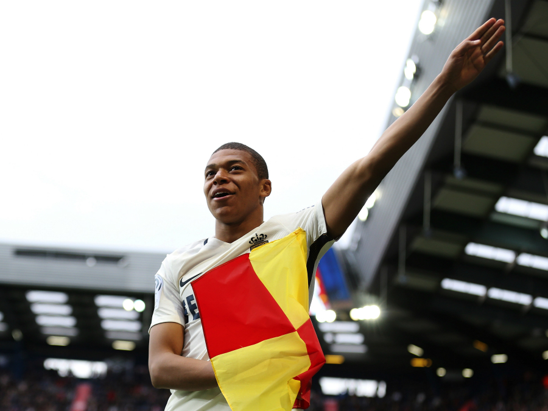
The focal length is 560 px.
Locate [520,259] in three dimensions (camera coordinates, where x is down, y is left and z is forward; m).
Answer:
(2.00, -9.22, 21.32)

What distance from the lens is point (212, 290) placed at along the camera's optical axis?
2.01m

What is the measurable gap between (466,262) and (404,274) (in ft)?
7.83

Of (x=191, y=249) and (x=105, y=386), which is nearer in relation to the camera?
(x=191, y=249)

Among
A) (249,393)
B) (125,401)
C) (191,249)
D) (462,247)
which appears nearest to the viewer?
(249,393)

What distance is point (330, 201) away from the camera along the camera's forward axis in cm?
197

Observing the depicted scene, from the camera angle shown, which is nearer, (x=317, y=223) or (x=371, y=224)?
(x=317, y=223)

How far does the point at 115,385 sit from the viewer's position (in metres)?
33.7

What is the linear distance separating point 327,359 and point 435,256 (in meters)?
14.4

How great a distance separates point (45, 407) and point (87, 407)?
232 centimetres

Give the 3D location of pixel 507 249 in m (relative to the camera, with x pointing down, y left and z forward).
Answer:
(1.55, -8.26, 20.17)

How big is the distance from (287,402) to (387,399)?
34955mm

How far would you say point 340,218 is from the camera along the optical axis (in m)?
1.95

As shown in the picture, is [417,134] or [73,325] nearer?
[417,134]

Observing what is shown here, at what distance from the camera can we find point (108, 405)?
3184 centimetres

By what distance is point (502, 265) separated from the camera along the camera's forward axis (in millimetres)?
21941

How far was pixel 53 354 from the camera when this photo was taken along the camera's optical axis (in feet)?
116

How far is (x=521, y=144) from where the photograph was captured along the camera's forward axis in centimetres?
1573

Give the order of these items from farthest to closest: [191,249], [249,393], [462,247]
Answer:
[462,247] > [191,249] > [249,393]

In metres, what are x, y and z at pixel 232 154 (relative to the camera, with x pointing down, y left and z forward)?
(-0.21, 0.17, 2.27)

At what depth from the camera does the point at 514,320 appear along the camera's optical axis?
24838 millimetres

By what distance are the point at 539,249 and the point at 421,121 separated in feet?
62.3

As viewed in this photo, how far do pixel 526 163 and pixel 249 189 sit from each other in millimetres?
16141
